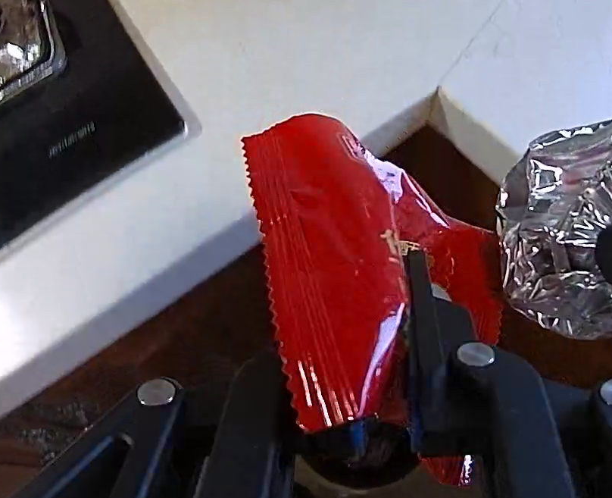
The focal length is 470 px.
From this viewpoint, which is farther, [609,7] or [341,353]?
[609,7]

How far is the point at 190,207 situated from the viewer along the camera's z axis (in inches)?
11.93

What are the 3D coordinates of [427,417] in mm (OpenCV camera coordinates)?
(20, 30, 75)

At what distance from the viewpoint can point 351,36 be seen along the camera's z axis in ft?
1.194

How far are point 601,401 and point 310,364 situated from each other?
0.169 ft

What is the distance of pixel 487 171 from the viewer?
33.9cm

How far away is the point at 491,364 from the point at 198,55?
358 millimetres

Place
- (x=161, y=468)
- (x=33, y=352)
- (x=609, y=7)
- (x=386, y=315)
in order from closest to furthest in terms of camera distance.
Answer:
(x=161, y=468) → (x=386, y=315) → (x=33, y=352) → (x=609, y=7)

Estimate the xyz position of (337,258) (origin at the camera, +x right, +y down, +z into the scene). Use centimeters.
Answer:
(0.7, 0.2, 9.9)

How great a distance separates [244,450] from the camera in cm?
6.6

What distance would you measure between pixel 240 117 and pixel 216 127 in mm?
20

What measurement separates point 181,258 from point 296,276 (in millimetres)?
208

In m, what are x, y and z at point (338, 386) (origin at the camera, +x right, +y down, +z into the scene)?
(0.005, 0.025, 0.081)

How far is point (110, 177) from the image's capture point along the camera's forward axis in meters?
0.310

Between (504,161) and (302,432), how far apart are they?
0.984 ft

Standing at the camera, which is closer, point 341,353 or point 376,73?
point 341,353

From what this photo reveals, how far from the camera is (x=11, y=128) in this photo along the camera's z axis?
327mm

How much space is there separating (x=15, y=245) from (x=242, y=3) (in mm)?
291

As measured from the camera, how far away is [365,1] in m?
0.382

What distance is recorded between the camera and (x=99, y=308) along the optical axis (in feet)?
0.904

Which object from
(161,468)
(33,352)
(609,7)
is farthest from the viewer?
(609,7)

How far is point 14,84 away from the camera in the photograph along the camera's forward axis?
33.7 cm
